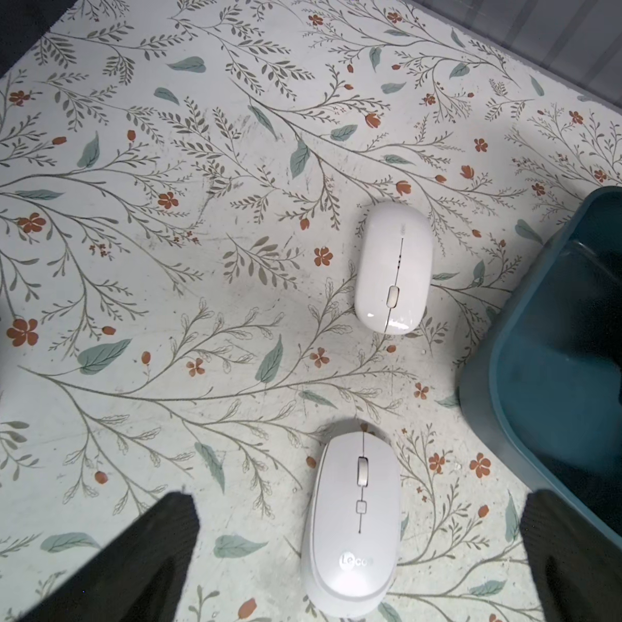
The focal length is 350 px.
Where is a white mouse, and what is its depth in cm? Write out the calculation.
Location: (353, 521)
Edge pixels: (308, 517), (399, 532)
Apparent span = √((399 − 308)² + (532 − 517)²) = 92 px
True span ≈ 5.8 cm
Distance from the camera = focal length × true span ÷ apparent span = 350 × 5.8 ÷ 92 = 22.1 cm
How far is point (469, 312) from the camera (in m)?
0.303
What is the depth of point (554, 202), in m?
0.361
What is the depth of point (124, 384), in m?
0.232
